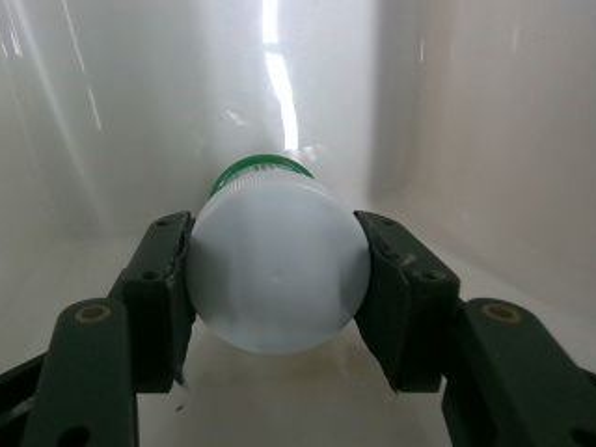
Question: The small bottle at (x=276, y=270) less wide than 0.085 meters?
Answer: yep

